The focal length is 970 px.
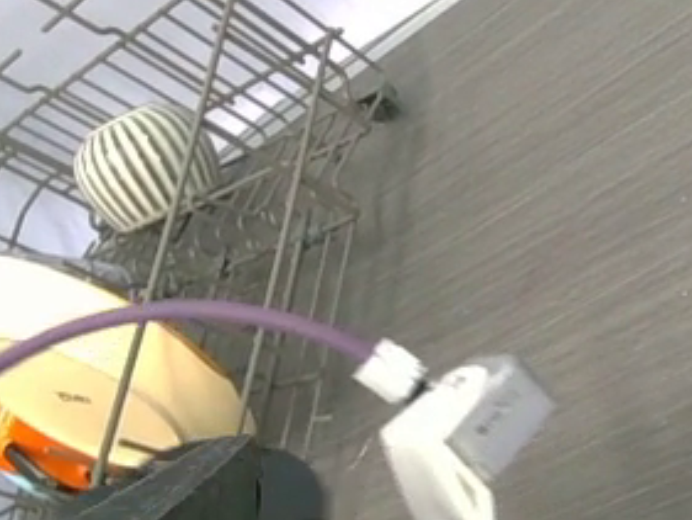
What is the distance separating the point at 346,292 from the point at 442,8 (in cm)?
23.2

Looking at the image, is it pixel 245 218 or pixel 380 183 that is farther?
pixel 245 218

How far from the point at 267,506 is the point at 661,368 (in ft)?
0.946

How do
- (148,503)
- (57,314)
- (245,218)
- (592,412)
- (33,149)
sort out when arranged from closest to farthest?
(148,503) < (592,412) < (57,314) < (245,218) < (33,149)

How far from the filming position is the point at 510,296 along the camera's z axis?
1.879 ft

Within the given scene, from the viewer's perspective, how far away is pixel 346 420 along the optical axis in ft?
2.080

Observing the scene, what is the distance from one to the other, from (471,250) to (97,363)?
0.764ft

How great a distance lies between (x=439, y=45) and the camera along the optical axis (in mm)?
730

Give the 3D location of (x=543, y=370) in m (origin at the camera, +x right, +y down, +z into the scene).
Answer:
(0.111, 0.062, 0.531)

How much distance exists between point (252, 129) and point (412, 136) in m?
0.160

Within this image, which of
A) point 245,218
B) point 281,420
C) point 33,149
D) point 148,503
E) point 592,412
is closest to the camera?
point 148,503

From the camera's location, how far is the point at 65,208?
38.32 inches

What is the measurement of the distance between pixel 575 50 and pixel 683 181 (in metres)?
0.145

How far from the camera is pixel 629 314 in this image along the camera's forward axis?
504mm

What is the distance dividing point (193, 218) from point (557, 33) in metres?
0.344

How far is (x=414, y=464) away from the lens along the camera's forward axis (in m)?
0.318

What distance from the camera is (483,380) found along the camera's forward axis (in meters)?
0.315

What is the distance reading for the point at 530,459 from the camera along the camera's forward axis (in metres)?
0.511

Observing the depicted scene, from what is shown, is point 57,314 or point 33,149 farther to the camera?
point 33,149

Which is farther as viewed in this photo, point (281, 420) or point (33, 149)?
point (33, 149)

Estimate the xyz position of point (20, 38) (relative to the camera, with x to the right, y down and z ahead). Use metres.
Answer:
(-0.244, -0.167, 0.814)

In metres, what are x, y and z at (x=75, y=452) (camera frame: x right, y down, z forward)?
(-0.179, 0.130, 0.674)

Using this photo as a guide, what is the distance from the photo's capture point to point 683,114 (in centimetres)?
53.5
